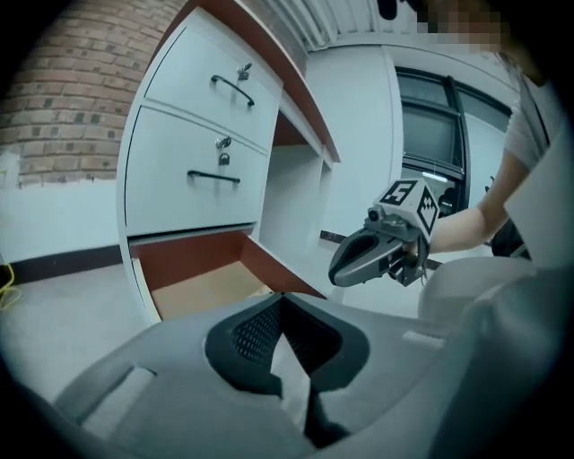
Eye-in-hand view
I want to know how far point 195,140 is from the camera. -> About 18.0 cm.
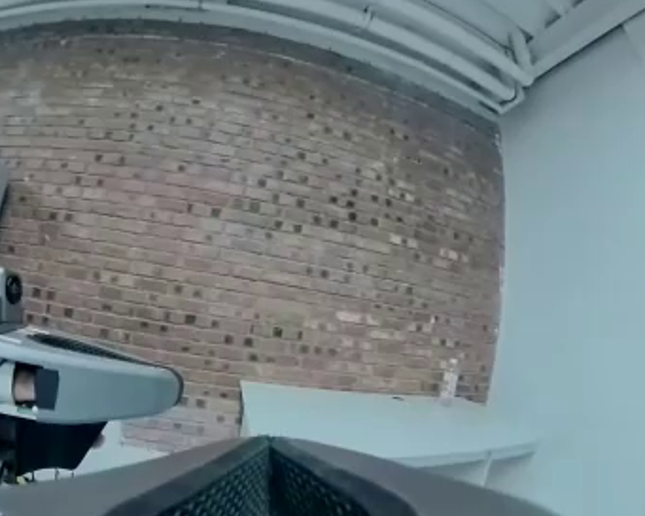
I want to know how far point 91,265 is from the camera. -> About 95.6 cm.
